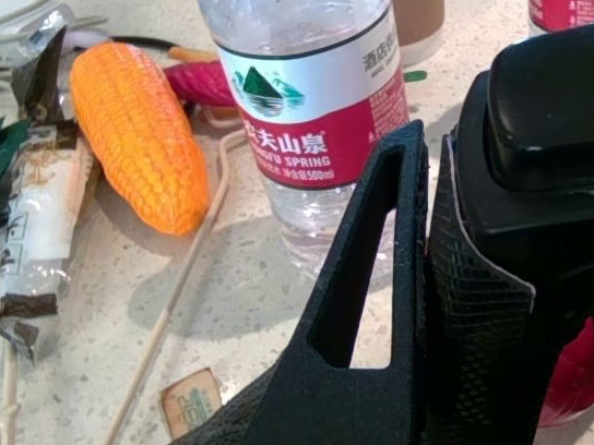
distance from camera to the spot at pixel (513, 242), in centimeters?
7.7
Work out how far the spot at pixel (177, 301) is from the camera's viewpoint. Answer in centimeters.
32.8
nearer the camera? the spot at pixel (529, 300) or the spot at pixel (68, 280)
spot at pixel (529, 300)
